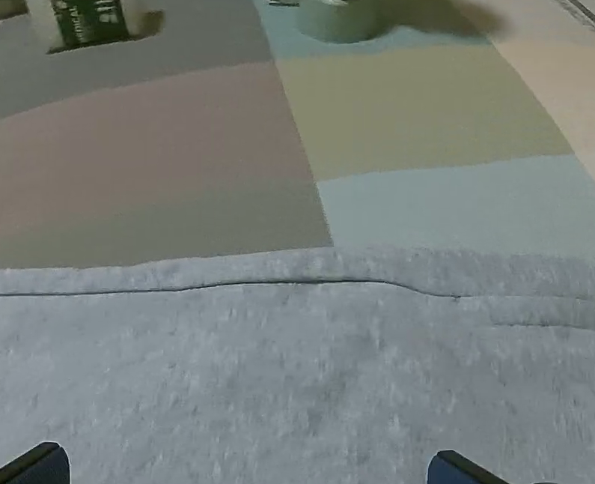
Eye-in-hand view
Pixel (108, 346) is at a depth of 23 cm.
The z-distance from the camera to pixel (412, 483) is 19 cm.
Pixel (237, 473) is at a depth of 20 cm.
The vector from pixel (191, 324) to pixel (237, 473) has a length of 7 cm.
